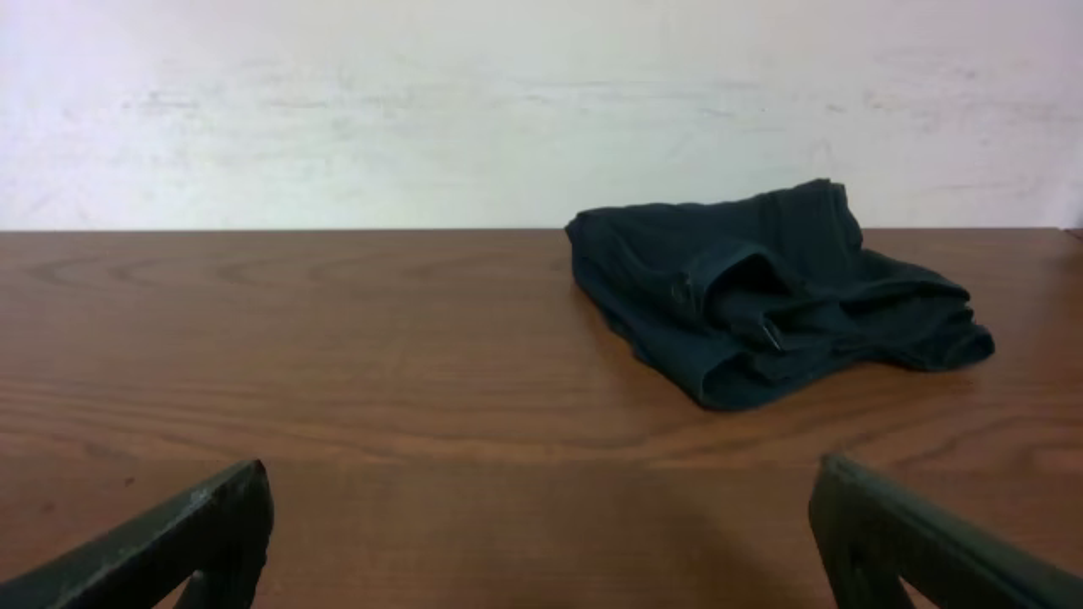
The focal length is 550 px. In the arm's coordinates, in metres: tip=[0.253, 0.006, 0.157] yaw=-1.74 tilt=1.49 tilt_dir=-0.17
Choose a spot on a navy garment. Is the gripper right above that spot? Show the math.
Navy garment: pixel (742, 290)
Going straight down, the gripper lands: below the image
Error right in the image ≈ 0.135 m
Error up in the image ≈ 0.269 m
Image right, in the arm's axes = (cos(yaw), sin(yaw)) = (cos(-1.74), sin(-1.74)) = (-0.168, -0.986)
Image up, in the arm's axes = (-sin(yaw), cos(yaw)) = (0.986, -0.168)
Move = error right * image right + error up * image up = 0.135 * (-0.168, -0.986) + 0.269 * (0.986, -0.168) = (0.243, -0.178) m
Target = tip + move = (0.253, 0.006) + (0.243, -0.178) = (0.496, -0.172) m
Distance to move = sqrt(0.243^2 + (-0.178)^2) = 0.301 m
Lined up (within 0.02 m)? 0.301 >= 0.02, so no
